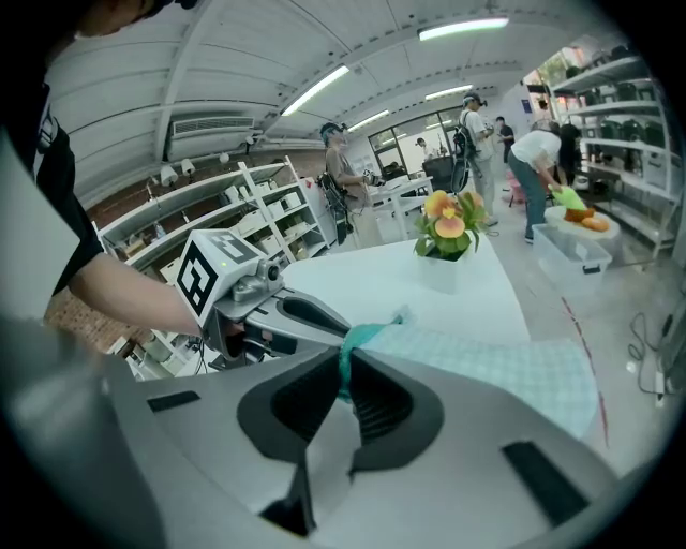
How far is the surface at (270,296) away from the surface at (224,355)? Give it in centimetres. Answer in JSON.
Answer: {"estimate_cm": 7.5}
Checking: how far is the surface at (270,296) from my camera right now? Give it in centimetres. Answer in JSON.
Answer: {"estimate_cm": 16.7}
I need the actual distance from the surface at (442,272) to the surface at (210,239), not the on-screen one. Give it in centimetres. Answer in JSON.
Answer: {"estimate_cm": 29.2}
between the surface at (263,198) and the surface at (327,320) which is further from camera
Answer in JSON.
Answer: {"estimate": "surface at (263,198)"}
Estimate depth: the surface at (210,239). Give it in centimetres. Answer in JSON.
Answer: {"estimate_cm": 13.1}
